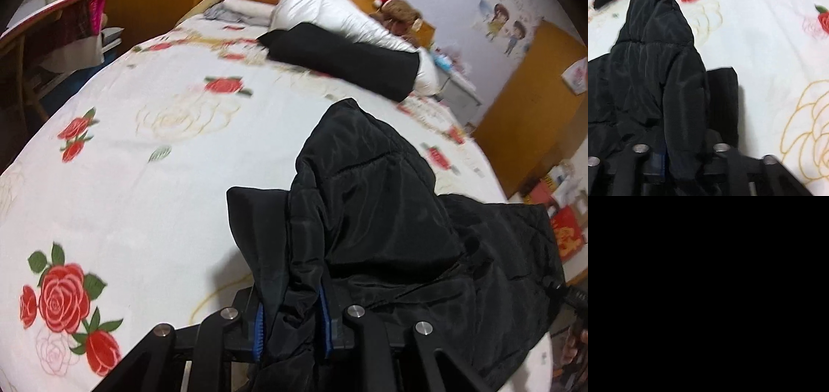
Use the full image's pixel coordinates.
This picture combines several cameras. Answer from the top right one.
camera range to the bed cover at (x=784, y=31) (cm): 28.4
the spot at pixel (x=789, y=121) camera depth (cm): 22.0
further back: the spot at pixel (x=658, y=30) or the spot at pixel (x=622, y=20): spot at pixel (x=622, y=20)
closer to viewer the spot at pixel (x=659, y=68) vs the spot at pixel (x=780, y=143): spot at pixel (x=659, y=68)
the spot at pixel (x=777, y=27) z-depth (cm): 29.3
